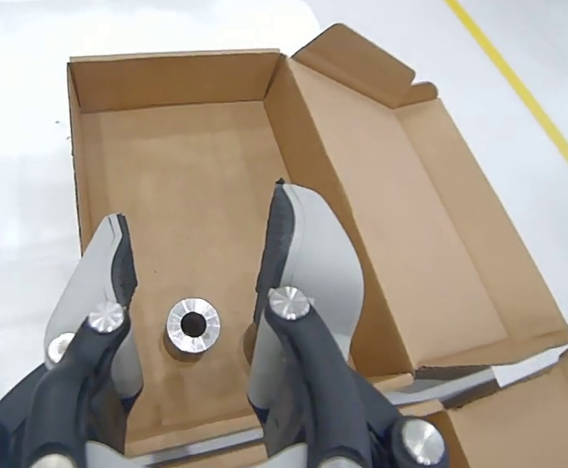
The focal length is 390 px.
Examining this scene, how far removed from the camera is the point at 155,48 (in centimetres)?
43.0

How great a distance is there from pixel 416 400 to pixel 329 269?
21.8 centimetres

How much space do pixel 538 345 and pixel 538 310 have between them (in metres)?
0.099

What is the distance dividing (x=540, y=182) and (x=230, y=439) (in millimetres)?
1620

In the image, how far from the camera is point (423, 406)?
0.906 ft

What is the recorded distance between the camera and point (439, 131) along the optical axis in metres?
0.516

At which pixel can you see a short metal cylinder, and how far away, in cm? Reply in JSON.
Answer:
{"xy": [192, 326], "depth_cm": 29.3}

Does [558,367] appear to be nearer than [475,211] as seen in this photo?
Yes

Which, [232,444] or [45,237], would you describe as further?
[45,237]

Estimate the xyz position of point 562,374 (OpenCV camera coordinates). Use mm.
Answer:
(261, 132, 403)

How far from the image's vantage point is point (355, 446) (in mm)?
67

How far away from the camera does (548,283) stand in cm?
132.4

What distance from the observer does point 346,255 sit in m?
0.105

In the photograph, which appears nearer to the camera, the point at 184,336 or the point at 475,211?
the point at 184,336

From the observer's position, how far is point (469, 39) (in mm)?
1792

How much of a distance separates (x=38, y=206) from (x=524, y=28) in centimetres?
237.8

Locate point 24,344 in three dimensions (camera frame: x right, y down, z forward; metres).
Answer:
(-0.199, 0.086, 0.271)

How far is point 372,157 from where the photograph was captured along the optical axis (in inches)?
15.81
